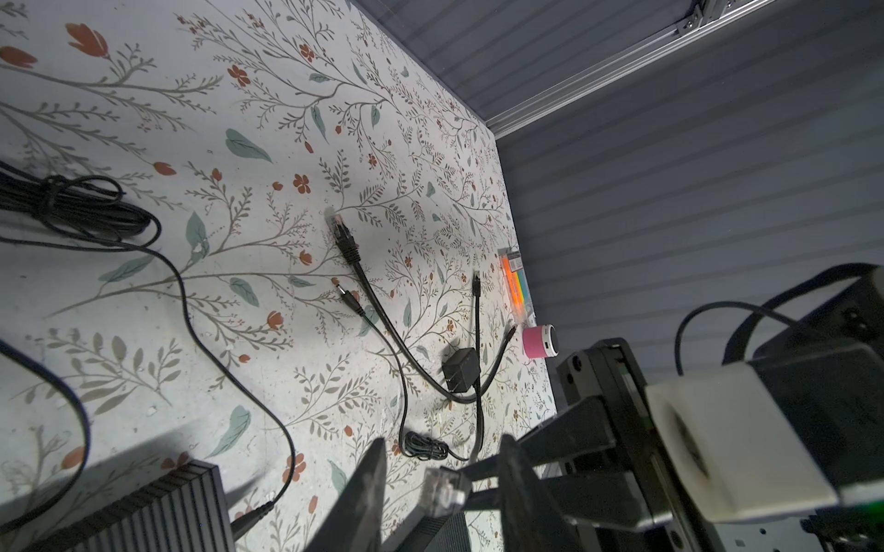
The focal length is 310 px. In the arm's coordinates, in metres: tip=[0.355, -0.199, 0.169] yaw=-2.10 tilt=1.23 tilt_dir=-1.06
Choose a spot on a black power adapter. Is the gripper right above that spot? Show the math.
Black power adapter: at (461, 370)
Spot straight below the gripper: (208, 455)
Gap right in the image ≈ 0.237 m
Gap up in the image ≈ 0.080 m
Image right, in the arm's axes = (cos(yaw), sin(yaw)) = (cos(-2.10), sin(-2.10)) = (-0.505, -0.863)
Image up, in the arm's axes = (-sin(yaw), cos(yaw)) = (0.863, -0.505)
Move = gap right * image right + gap up * image up = 0.237 * (-0.505, -0.863) + 0.080 * (0.863, -0.505) = (-0.051, -0.245) m
Goal = tip + move = (0.355, -0.199) + (-0.051, -0.245) = (0.304, -0.444) m
Distance to move = sqrt((-0.051)^2 + (-0.245)^2) = 0.250 m
Lined up (within 0.02 m)? 0.250 >= 0.02, so no
